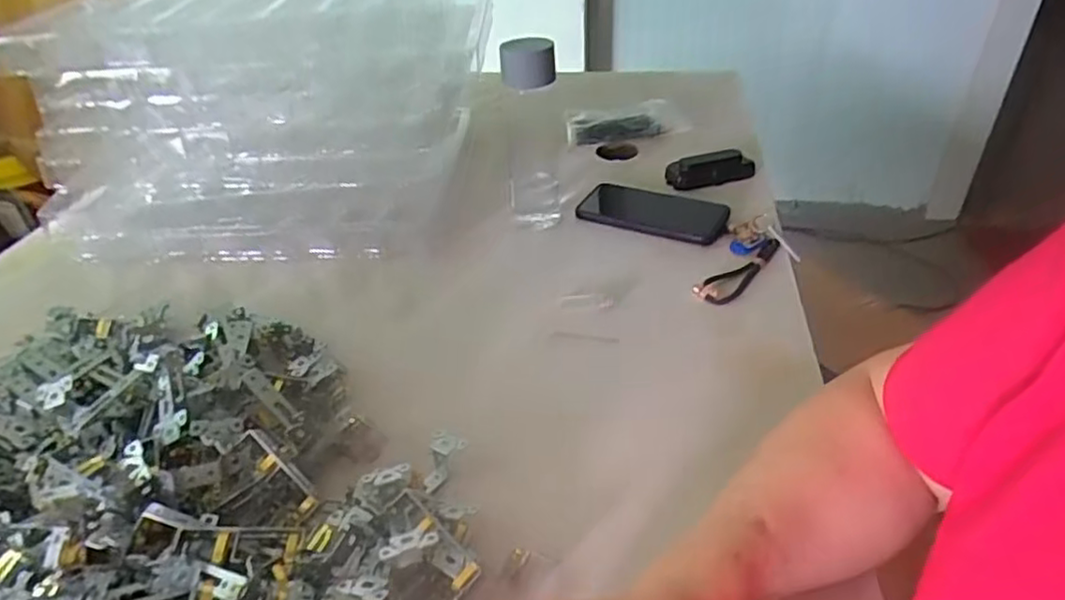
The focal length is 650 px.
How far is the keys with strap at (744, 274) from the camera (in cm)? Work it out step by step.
Opposite edges: (691, 291), (783, 236)
Actual span ≈ 10.8 cm
Span in pixels = √((783 - 691)² + (291 - 236)²) = 107 px
Distance from the camera = focal length · actual span / span in pixels = 650 · 10.8 / 107 = 65.6 cm
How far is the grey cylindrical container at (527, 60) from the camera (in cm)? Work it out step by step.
Opposite edges: (500, 63), (555, 63)
Actual span ≈ 5.6 cm
Span in pixels = 555 - 500 = 55 px
Distance from the camera = focal length · actual span / span in pixels = 650 · 5.6 / 55 = 66.2 cm
